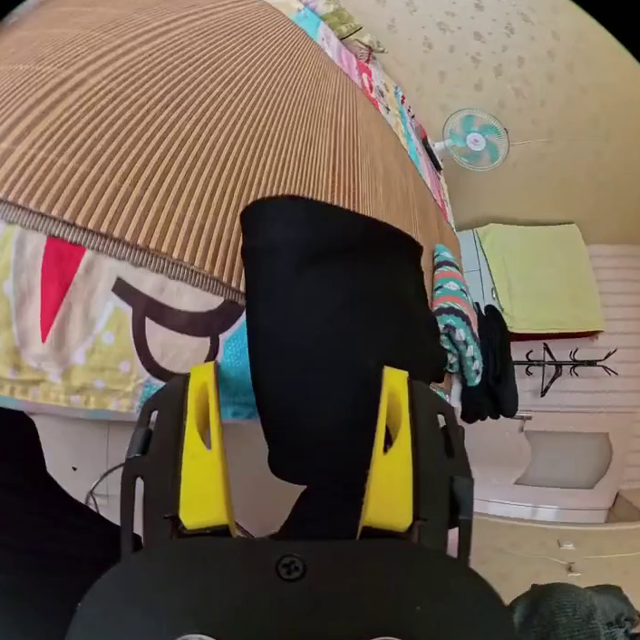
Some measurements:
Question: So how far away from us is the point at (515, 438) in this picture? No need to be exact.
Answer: 1.5 m.

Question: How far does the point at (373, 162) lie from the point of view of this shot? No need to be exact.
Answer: 0.5 m.

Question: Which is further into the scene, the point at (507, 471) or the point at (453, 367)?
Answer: The point at (507, 471).

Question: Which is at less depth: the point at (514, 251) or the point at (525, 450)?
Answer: The point at (525, 450).

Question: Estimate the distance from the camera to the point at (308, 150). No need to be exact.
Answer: 0.3 m.

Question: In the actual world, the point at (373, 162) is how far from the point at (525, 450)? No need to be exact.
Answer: 2.1 m.

